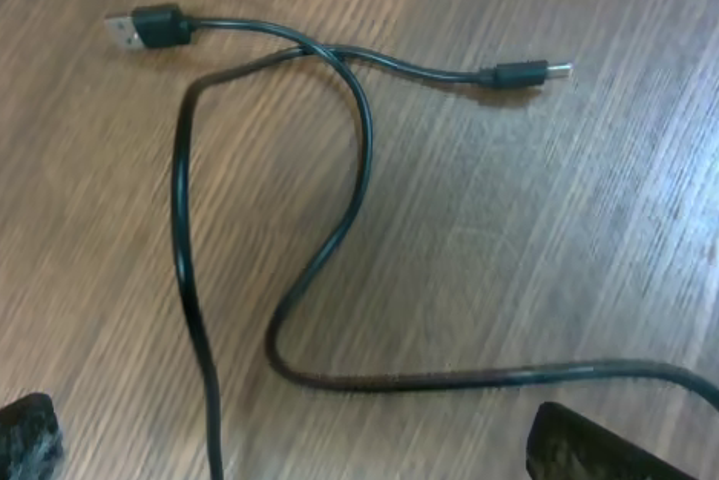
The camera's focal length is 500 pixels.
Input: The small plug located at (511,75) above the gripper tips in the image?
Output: Yep.
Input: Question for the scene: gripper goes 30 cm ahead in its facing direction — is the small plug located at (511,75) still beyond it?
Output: nope
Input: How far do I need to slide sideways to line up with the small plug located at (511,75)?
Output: For the small plug located at (511,75): 7.2 cm to the right.
